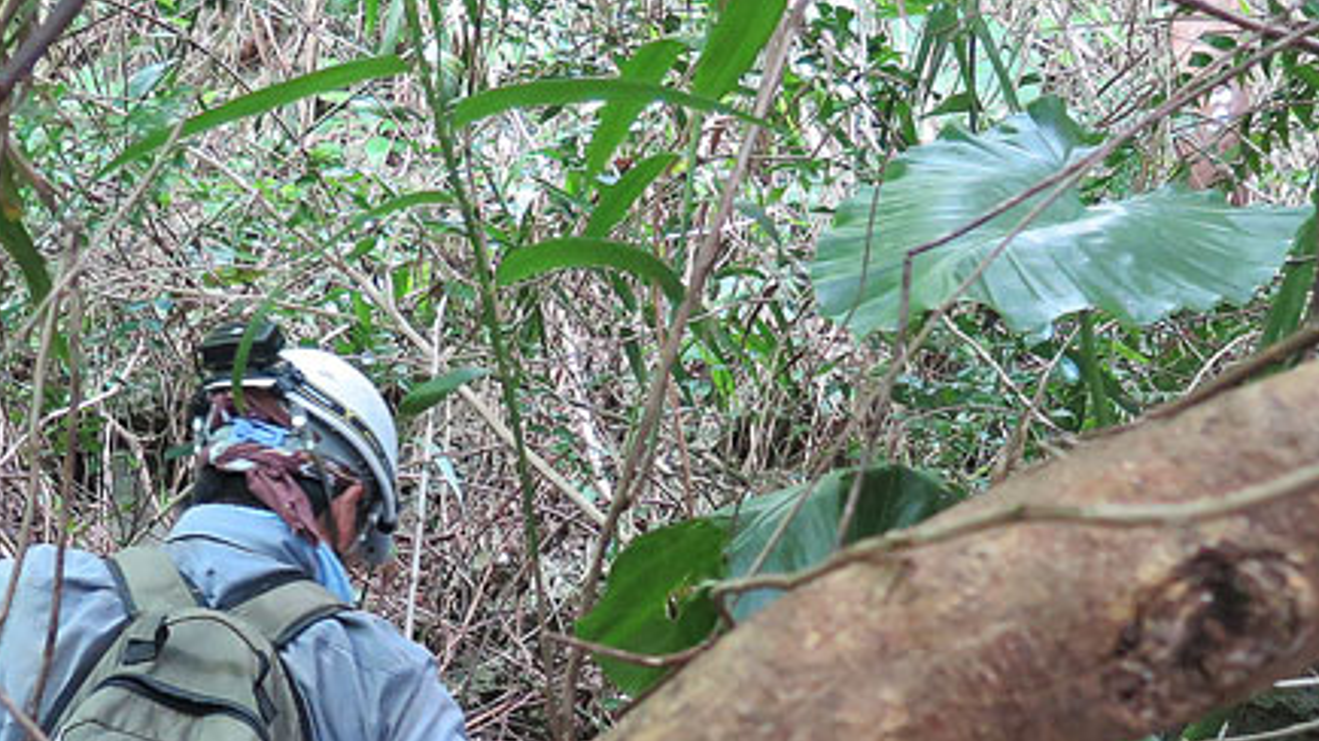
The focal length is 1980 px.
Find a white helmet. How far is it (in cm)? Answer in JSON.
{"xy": [347, 435], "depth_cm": 180.4}
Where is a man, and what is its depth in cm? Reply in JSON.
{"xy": [74, 608], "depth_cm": 162.1}
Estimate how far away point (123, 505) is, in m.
2.334
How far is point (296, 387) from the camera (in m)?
1.792
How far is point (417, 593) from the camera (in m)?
2.310
